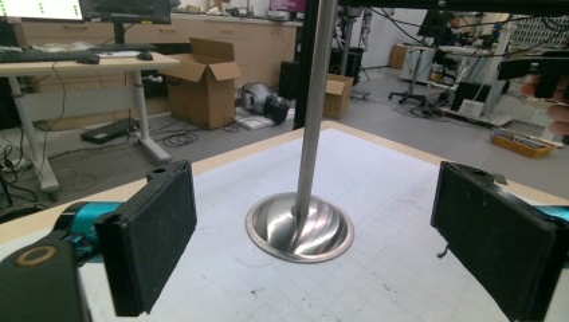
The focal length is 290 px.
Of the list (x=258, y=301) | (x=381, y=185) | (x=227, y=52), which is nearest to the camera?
(x=258, y=301)

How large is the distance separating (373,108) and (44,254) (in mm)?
3775

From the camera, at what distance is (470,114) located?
329.9 cm

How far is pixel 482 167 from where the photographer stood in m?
2.223

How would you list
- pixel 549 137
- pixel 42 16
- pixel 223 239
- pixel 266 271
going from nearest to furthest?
pixel 266 271
pixel 223 239
pixel 42 16
pixel 549 137

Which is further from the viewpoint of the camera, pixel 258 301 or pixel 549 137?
pixel 549 137

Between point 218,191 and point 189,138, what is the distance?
1848mm

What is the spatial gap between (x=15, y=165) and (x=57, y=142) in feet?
1.231

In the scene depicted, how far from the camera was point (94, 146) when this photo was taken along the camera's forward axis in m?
1.944

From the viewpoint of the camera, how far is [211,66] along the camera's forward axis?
6.928 feet

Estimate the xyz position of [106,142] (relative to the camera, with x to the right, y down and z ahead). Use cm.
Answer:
(-122.9, -12.1, 201.0)

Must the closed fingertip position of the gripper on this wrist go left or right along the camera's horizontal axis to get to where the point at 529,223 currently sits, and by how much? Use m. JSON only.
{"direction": "right", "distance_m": 0.041}

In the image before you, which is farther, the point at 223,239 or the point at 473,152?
the point at 473,152

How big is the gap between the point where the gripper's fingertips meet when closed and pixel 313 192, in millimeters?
367

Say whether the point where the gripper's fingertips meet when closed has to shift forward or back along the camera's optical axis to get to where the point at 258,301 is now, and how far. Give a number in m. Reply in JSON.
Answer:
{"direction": "forward", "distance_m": 0.172}

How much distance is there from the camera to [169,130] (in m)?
2.302

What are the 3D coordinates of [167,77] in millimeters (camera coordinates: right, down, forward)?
(-978, -701, 2440)

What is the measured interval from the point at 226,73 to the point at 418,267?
2.126m

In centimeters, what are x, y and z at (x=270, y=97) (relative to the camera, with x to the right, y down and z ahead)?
(-11.7, -57.9, 267.6)

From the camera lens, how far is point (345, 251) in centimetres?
35.7

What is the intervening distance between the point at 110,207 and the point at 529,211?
0.331 feet

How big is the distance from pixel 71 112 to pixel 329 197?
1778 millimetres

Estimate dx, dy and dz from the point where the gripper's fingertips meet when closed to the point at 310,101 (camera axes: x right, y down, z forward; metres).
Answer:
(0.020, -0.072, 0.211)

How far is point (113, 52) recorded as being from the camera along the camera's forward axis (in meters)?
1.524

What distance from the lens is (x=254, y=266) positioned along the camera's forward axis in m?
0.325

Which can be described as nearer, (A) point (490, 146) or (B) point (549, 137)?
(A) point (490, 146)

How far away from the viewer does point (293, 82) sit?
3348 mm
